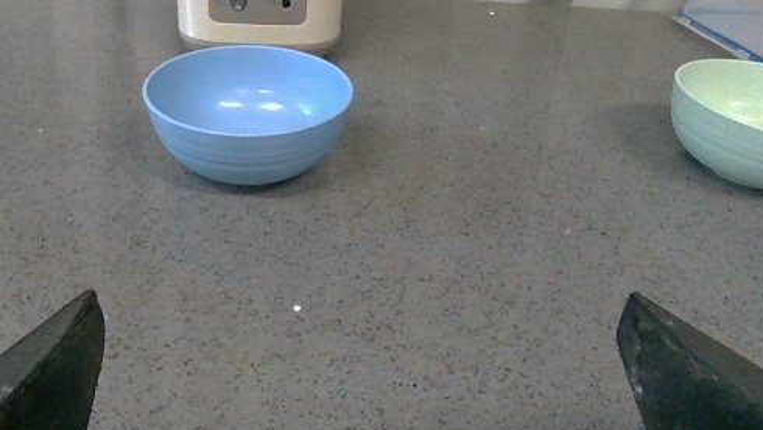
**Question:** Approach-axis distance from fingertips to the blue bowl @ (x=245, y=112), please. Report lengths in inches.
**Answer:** 14.2 inches

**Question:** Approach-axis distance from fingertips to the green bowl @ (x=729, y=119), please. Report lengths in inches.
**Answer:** 11.5 inches

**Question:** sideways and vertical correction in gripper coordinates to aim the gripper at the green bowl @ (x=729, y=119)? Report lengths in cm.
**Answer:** 27.4 centimeters right and 9.6 centimeters down

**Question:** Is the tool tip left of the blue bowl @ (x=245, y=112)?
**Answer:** no

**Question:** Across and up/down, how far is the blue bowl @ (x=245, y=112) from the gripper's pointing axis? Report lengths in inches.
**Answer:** 1.9 inches left and 4.8 inches down

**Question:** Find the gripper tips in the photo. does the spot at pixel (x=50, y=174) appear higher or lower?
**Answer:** higher

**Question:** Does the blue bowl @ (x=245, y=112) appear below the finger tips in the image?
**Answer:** no

